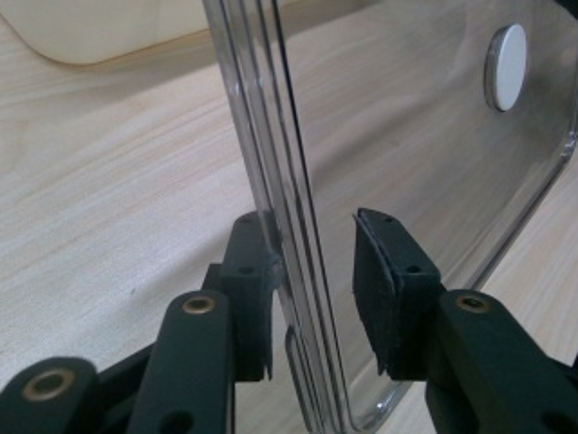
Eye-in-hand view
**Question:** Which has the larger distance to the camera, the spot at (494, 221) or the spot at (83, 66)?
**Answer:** spot at (494, 221)

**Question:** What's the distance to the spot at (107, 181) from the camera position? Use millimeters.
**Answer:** 172

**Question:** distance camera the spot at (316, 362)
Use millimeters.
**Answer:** 98

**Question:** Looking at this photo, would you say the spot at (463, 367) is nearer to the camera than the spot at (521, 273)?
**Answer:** yes

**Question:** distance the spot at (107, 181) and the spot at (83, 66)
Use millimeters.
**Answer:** 71

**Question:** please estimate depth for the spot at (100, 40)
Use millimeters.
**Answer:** 186

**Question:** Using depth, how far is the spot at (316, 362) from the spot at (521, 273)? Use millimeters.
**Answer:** 186

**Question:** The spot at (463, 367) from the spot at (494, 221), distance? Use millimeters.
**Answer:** 203

